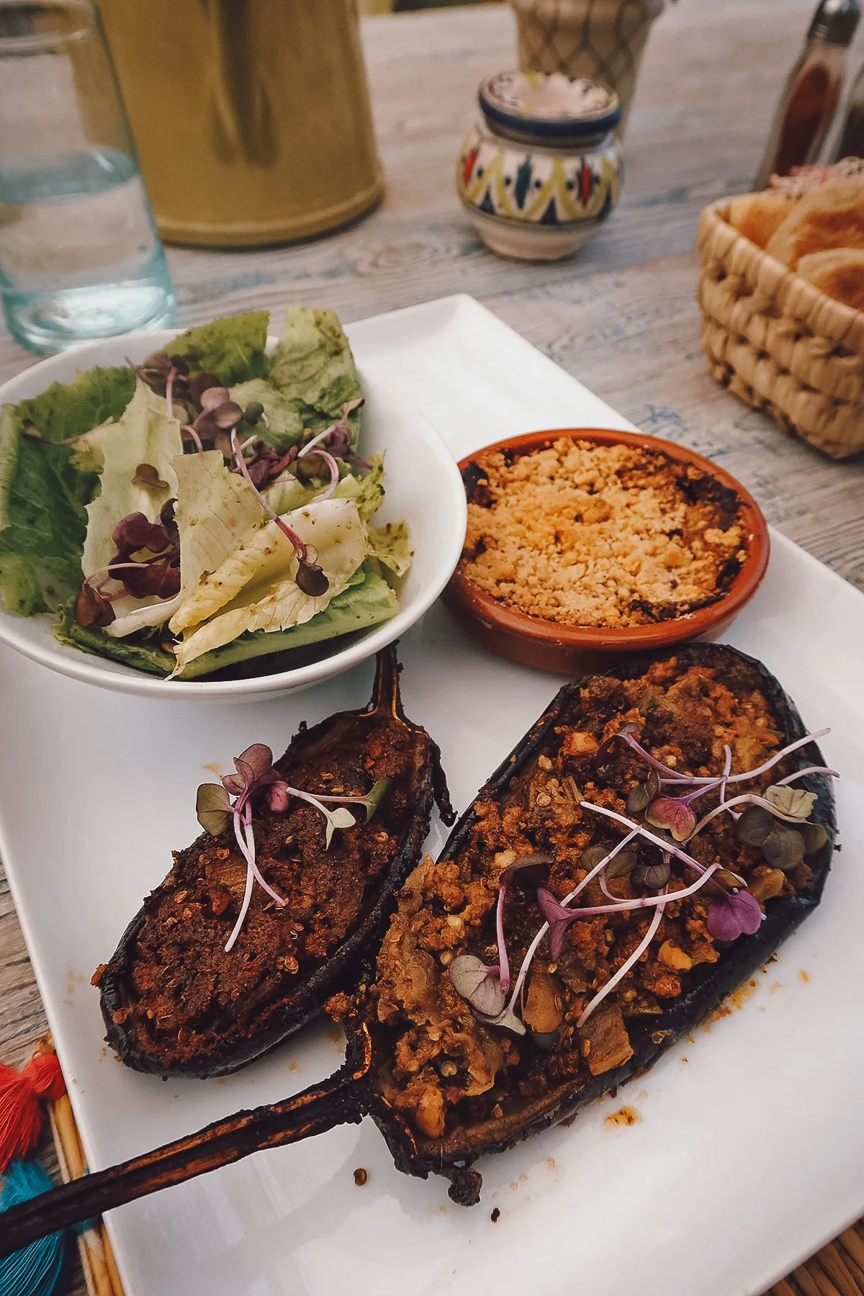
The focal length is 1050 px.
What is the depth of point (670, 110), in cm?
77.8
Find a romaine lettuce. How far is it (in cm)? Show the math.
Location: (316, 369)
Edges: (297, 306), (353, 443)
Apparent size = sqrt((353 - 297)**2 + (443 - 306)**2) = 148 px
Physical size ~ 5.5 cm
Depth = focal length * physical size / apparent size = 1050 * 5.5 / 148 = 39.0 cm
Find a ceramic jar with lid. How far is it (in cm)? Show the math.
Location: (541, 163)
Edges: (520, 258), (561, 73)
Apparent size = sqrt((561 - 520)**2 + (258 - 73)**2) = 189 px
Physical size ~ 9.9 cm
Depth = focal length * physical size / apparent size = 1050 * 9.9 / 189 = 55.0 cm
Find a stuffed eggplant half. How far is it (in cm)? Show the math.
Location: (593, 905)
Edges: (392, 1150), (780, 687)
Apparent size = sqrt((780 - 392)**2 + (1150 - 687)**2) = 604 px
Physical size ~ 16.0 cm
Depth = focal length * physical size / apparent size = 1050 * 16.0 / 604 = 27.8 cm
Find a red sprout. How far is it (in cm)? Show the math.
Location: (304, 567)
Edges: (231, 434), (322, 595)
Apparent size = sqrt((322 - 231)**2 + (595 - 434)**2) = 185 px
Physical size ~ 5.5 cm
Depth = focal length * physical size / apparent size = 1050 * 5.5 / 185 = 31.2 cm
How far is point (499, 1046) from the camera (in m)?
0.259
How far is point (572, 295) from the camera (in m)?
0.578
